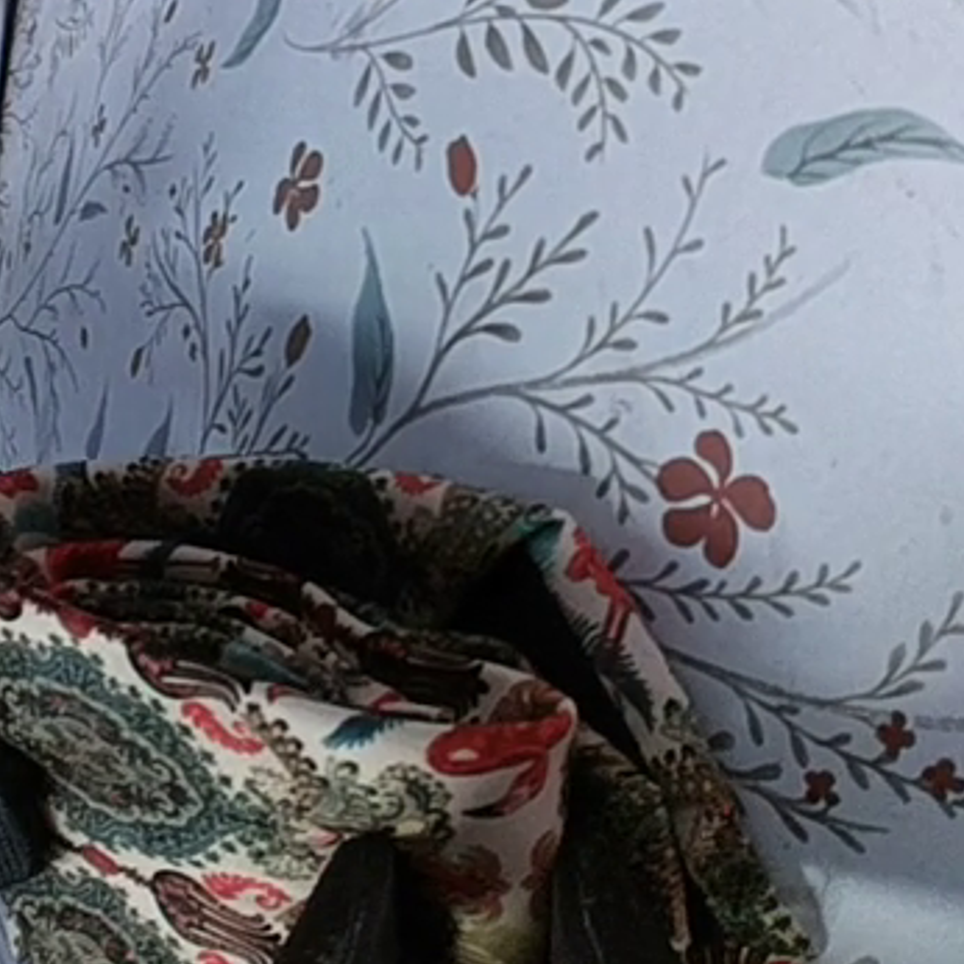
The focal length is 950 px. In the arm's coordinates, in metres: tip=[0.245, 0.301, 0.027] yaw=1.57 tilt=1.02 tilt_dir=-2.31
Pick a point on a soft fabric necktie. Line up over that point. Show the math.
Soft fabric necktie: pixel (254, 664)
Going straight down, the gripper lands at: (474, 871)
Offset right in the picture ≈ -0.008 m
Offset up in the picture ≈ 0.024 m
Picture right, in the arm's axes = (cos(yaw), sin(yaw)) = (cos(1.57), sin(1.57)) = (0.001, 1.000)
Picture up, in the arm's axes = (-sin(yaw), cos(yaw)) = (-1.000, 0.001)
Move = offset right * picture right + offset up * picture up = -0.008 * (0.001, 1.000) + 0.024 * (-1.000, 0.001) = (-0.024, -0.008) m
Goal = tip + move = (0.245, 0.301) + (-0.024, -0.008) = (0.221, 0.293) m
Length of the move = sqrt((-0.024)^2 + (-0.008)^2) = 0.025 m
Lined up already (within 0.02 m)? 0.025 >= 0.02, so no
